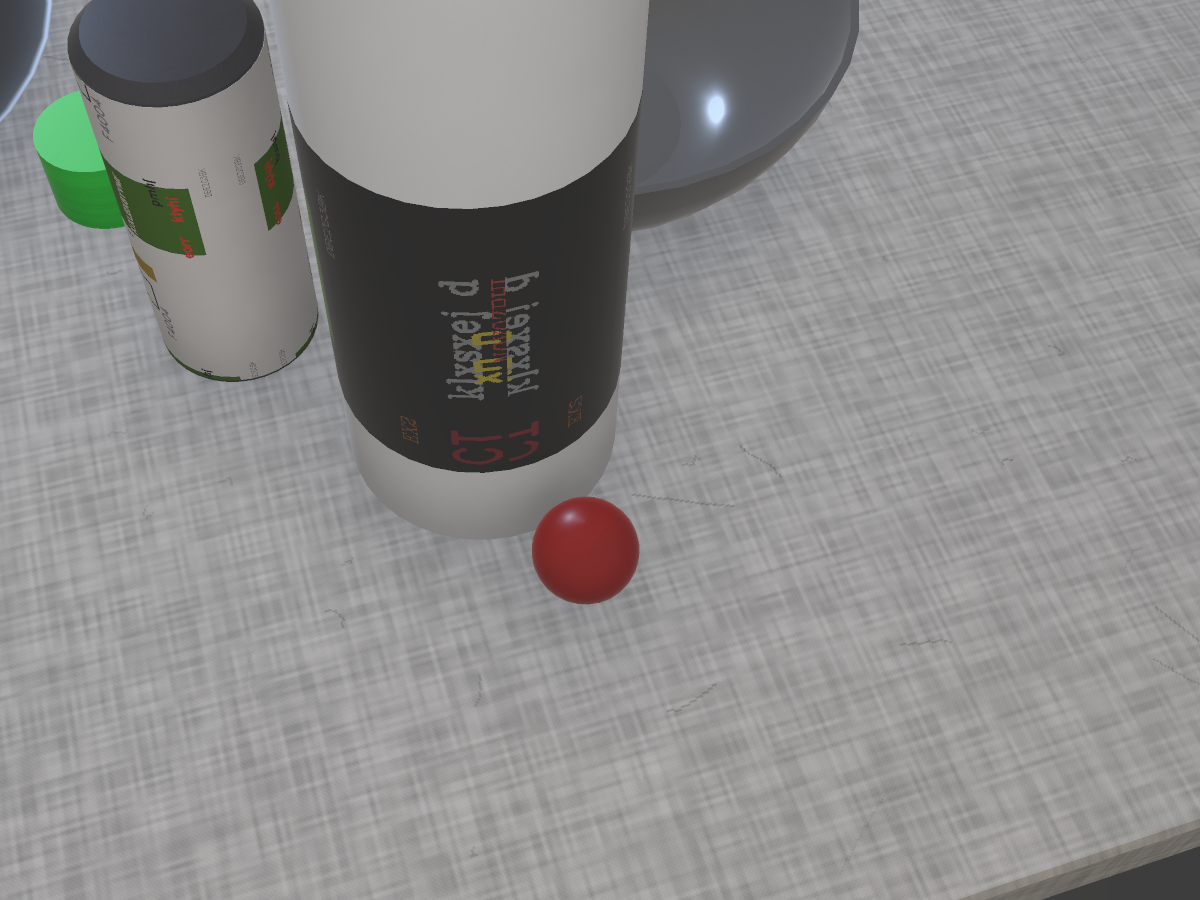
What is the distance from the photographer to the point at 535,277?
383 mm

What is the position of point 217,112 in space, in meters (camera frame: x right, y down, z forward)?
(-0.104, -0.091, 0.414)

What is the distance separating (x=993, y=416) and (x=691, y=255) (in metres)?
0.121

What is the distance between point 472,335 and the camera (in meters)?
0.397

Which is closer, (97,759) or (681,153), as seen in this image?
(97,759)

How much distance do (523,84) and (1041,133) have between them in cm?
32.8

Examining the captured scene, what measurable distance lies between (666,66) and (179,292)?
22.4cm

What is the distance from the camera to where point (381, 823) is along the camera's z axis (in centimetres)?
43.5

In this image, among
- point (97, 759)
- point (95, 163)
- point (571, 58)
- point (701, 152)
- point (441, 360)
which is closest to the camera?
point (571, 58)

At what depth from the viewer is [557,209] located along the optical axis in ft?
1.201

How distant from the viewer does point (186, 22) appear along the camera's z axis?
1.368ft

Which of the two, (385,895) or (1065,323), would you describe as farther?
(1065,323)

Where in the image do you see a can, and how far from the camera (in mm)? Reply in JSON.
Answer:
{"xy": [201, 177], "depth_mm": 430}

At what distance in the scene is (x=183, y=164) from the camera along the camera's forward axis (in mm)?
425

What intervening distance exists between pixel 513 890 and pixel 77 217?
11.39 inches

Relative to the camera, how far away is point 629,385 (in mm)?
521

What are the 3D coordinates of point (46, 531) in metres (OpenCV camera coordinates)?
(-0.174, 0.026, 0.482)

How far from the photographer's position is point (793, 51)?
0.565 metres
